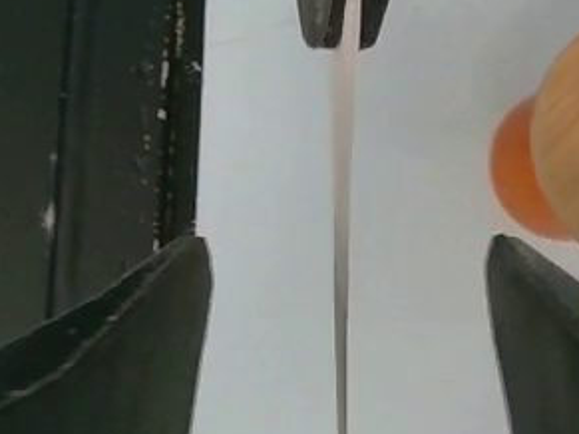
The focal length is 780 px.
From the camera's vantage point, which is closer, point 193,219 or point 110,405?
point 110,405

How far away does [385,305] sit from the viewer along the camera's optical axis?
0.46 metres

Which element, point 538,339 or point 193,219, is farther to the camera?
point 193,219

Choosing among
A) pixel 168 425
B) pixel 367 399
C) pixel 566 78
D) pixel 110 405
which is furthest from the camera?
pixel 367 399

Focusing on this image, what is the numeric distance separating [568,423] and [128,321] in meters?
0.06

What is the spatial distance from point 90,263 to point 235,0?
176 millimetres

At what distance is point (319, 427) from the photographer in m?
0.46

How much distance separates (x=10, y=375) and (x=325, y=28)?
7.1 cm

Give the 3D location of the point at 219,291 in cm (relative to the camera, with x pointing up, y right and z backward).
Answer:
(-4.3, -4.0, -46.1)

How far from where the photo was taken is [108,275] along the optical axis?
0.46 meters

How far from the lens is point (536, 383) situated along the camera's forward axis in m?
0.11

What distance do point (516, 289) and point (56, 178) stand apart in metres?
0.38

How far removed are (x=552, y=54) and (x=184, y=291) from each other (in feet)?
1.27

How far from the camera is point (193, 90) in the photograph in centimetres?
46.6

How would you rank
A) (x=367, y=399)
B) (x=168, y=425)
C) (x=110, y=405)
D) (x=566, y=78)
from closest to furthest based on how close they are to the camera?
(x=110, y=405) → (x=168, y=425) → (x=566, y=78) → (x=367, y=399)

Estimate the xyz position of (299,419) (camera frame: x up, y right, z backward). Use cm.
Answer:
(-11.6, 0.7, -45.7)

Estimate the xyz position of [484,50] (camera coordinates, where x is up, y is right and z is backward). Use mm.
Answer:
(101, 118, -458)

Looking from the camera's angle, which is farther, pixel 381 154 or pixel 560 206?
pixel 381 154

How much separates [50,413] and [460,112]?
410mm

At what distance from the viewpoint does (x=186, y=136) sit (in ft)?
1.53

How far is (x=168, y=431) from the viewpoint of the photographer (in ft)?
0.39

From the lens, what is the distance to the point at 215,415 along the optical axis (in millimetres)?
459

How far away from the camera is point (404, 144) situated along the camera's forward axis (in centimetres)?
45.9
